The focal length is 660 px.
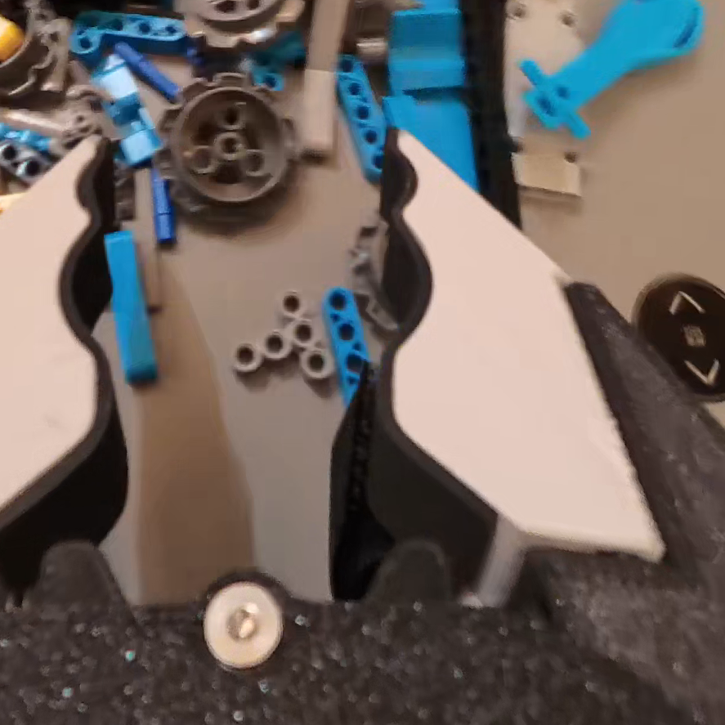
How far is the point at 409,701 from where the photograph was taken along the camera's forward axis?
0.183 ft

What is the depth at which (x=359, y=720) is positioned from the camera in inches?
2.13

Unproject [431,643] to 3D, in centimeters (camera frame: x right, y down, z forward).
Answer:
(0.4, 2.0, 5.9)

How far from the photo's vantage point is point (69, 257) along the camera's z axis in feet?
0.293

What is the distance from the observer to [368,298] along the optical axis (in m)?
0.180

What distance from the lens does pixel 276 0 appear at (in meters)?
0.163

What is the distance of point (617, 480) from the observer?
7.6 centimetres

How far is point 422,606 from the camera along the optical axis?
0.061 metres

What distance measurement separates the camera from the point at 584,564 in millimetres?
70

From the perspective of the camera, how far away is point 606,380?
0.281 ft
